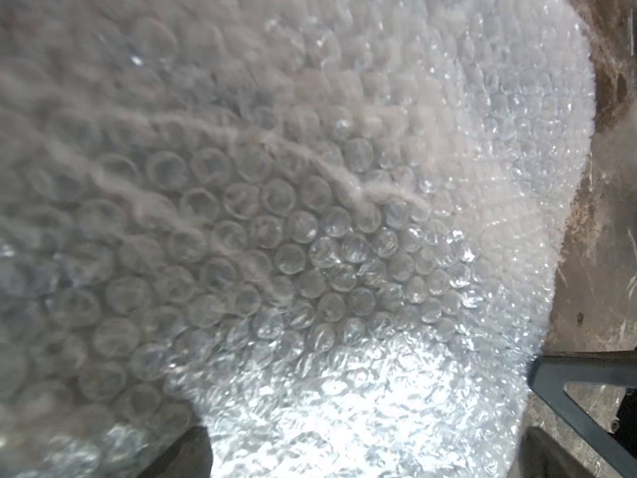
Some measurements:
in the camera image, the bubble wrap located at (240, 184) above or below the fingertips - above
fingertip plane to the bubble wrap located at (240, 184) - 4 cm
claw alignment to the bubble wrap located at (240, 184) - left by 4 cm, then up by 6 cm
